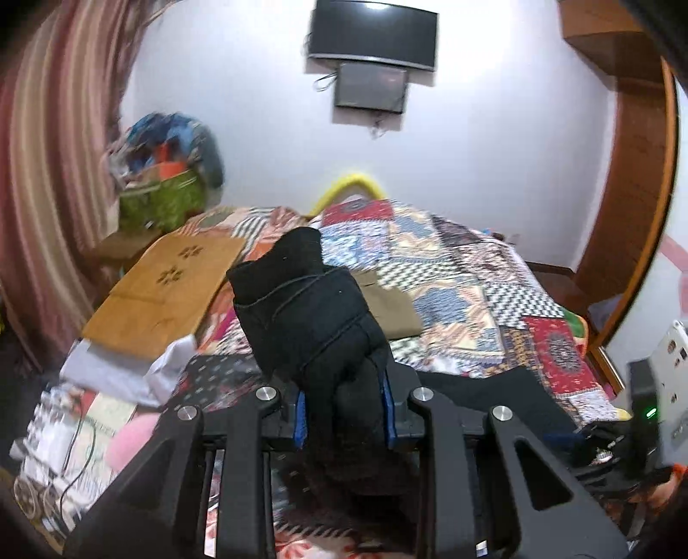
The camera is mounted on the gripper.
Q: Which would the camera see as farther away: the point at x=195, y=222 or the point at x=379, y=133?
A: the point at x=379, y=133
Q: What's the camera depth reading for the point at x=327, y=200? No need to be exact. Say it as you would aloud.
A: five feet
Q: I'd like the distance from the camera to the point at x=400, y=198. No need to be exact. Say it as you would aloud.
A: five feet
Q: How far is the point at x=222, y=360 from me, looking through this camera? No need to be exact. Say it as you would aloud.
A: one foot
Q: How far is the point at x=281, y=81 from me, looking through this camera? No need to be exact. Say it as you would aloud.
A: four feet
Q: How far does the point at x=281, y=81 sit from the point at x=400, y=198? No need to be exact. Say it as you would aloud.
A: four feet
